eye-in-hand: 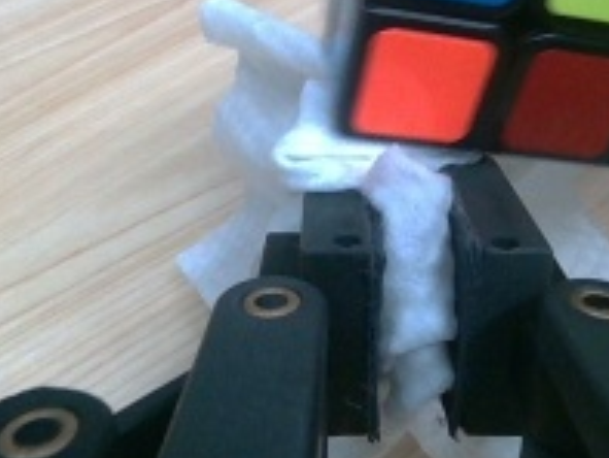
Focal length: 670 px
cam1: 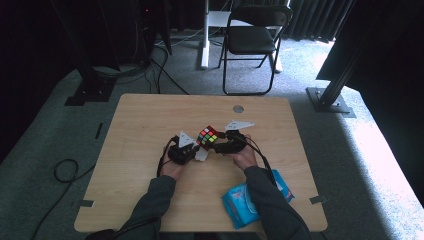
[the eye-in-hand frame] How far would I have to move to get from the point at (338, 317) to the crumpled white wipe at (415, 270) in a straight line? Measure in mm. 13 millimetres
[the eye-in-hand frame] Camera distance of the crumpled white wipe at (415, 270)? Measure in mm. 85 millimetres
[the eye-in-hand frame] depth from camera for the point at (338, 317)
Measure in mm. 78 millimetres
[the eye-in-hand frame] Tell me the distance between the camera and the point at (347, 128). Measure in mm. 87 millimetres
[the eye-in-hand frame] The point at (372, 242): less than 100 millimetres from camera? yep
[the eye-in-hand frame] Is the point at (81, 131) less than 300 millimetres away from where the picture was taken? yep
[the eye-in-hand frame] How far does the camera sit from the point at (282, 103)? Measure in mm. 110 millimetres
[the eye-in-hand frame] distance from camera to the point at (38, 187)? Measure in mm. 173 millimetres
